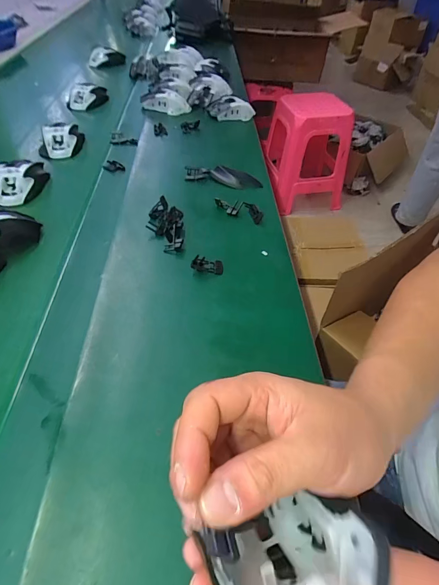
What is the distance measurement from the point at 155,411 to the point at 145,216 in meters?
0.29

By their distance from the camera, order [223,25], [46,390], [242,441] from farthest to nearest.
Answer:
[223,25] > [46,390] > [242,441]

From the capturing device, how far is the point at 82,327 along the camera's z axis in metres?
0.37

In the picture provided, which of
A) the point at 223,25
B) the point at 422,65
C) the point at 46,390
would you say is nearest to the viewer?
the point at 46,390

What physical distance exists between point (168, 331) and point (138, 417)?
0.326ft

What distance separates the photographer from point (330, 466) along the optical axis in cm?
16.8

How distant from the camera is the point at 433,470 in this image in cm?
32.2

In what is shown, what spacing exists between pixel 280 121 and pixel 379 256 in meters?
1.12

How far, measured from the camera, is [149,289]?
41.3cm

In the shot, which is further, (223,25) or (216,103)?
(223,25)

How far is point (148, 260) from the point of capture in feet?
1.46

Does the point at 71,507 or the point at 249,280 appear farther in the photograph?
the point at 249,280

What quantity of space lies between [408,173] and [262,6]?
1.14 m

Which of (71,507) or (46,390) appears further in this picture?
(46,390)

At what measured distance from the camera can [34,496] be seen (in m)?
0.26

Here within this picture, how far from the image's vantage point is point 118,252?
0.44 metres

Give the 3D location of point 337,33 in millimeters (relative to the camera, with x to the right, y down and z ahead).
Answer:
(503, -1102, 1420)

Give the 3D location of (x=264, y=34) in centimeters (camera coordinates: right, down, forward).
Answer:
(19.1, -109.0, 141.0)

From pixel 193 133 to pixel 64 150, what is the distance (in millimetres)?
251

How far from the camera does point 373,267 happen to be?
27.02 inches

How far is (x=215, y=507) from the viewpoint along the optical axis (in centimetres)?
15.1

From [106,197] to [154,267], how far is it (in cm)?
15.9

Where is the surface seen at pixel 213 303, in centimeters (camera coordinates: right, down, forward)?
(-0.8, 1.4, 41.2)
